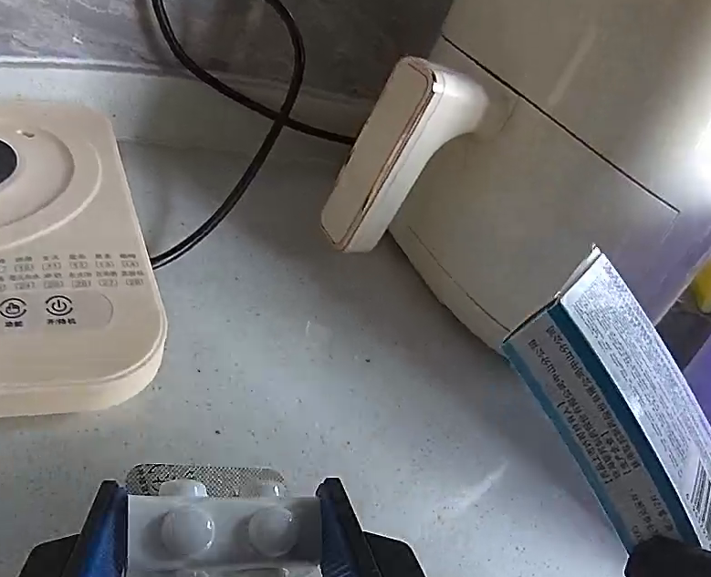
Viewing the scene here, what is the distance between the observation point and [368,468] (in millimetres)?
227

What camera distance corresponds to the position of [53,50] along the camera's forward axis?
29.2 cm

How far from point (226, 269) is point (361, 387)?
0.093 m

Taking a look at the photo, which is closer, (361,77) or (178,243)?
(178,243)

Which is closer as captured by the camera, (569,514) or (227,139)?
(569,514)

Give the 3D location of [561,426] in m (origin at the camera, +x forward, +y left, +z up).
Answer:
(0.136, -0.055, -0.033)

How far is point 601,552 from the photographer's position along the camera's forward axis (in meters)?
0.250

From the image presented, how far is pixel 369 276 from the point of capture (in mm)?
332

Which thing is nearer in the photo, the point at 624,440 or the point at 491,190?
the point at 624,440

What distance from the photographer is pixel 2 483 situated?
0.497ft

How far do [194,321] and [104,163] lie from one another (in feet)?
0.330

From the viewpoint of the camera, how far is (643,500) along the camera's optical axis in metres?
0.125

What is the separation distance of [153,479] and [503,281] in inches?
8.80

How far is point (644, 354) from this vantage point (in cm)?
15.1

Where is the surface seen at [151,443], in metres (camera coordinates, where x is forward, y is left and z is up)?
(0.191, 0.074, -0.057)

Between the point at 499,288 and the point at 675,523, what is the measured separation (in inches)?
7.42

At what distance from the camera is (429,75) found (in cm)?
24.9

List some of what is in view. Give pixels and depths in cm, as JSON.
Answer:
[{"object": "folded white pill blister pack", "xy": [218, 531], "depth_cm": 10.4}, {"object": "cream air fryer", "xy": [583, 134], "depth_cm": 24.9}]
